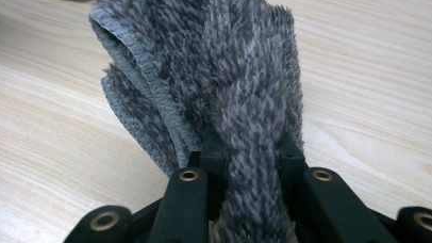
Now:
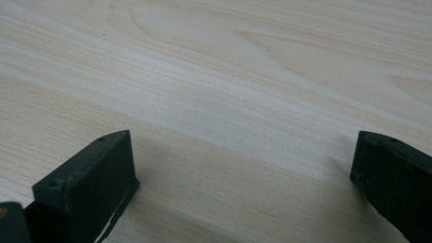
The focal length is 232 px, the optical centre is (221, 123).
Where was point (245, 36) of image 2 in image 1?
[319, 127]
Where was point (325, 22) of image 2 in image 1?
[374, 117]
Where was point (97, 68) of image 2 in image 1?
hidden
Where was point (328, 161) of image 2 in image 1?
hidden
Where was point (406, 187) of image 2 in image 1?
on the gripper
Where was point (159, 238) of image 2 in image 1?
out of view
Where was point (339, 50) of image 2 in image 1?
[386, 142]
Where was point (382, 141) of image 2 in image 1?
on the gripper
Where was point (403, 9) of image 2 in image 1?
[429, 108]
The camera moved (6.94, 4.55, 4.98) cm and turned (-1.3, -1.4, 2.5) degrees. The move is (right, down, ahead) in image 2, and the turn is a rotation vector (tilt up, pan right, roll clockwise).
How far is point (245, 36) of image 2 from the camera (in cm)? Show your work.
Same point in image 1: (319, 127)
Lens distortion: small
Corrected for the turn = (319, 127) rotated by (1.3, 1.4, -2.5) degrees = (326, 117)
Disparity in x = 326 - 245 = 81 px
Pixels from centre = 326 - 221 = 105 px
Depth = (focal length · move right - pixels from centre · move ahead) / disparity = (232 · 6.94 - 105 · 4.98) / 81 = (1610.08 - 522.9) / 81 = 1087.18 / 81 = 13.4 cm
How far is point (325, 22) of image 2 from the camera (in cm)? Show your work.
Same point in image 1: (374, 117)
Lens distortion: small
Corrected for the turn = (374, 117) rotated by (1.3, 1.4, -2.5) degrees = (382, 105)
Disparity in y = 105 - 22 = 83 px
Pixels from centre = 105 - 123 = -18 px
Depth = (focal length · move down - pixels from centre · move ahead) / disparity = (232 · 4.55 - (-18) · 4.98) / 83 = (1055.6 - (-89.64)) / 83 = 1145.24 / 83 = 13.8 cm
